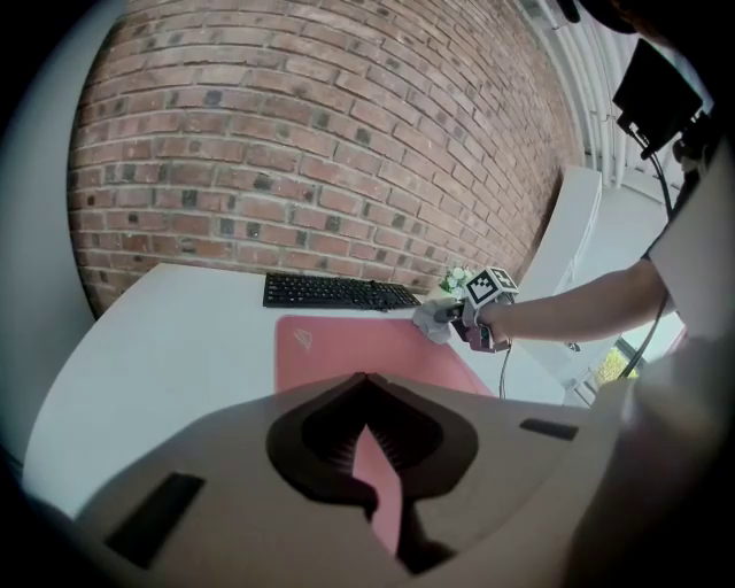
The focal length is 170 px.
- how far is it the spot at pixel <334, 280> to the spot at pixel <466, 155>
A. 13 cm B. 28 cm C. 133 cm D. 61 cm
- D
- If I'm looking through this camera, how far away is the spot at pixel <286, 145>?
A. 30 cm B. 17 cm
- A
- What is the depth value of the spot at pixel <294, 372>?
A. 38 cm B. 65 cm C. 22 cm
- C
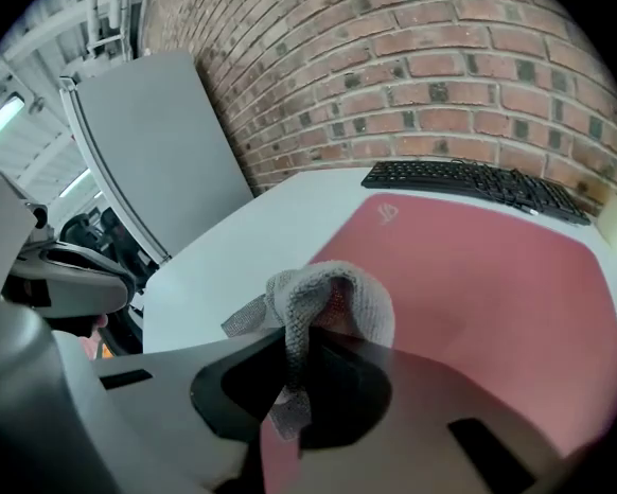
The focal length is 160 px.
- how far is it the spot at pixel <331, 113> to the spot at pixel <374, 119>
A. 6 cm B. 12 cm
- B
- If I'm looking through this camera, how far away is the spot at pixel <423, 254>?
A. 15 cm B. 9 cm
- A
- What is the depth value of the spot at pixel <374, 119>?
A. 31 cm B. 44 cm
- A
